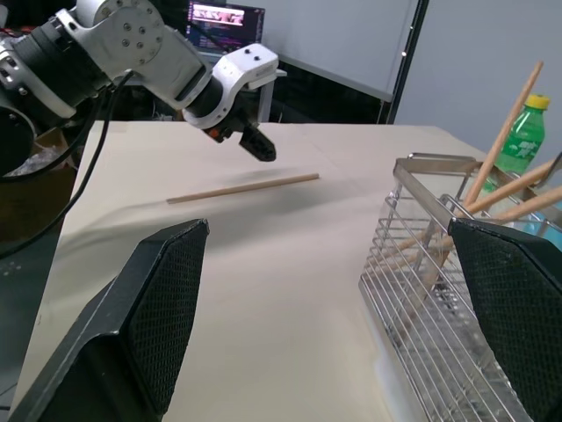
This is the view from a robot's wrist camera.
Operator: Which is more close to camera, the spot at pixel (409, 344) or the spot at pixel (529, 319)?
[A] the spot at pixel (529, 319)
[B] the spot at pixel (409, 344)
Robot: A
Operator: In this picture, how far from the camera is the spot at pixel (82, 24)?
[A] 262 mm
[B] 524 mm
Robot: A
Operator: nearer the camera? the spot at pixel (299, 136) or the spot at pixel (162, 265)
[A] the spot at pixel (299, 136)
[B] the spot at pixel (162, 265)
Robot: B
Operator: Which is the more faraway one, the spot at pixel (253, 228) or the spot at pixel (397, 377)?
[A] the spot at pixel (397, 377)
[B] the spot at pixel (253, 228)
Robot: B
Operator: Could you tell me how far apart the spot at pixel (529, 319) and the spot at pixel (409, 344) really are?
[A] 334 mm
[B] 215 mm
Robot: B
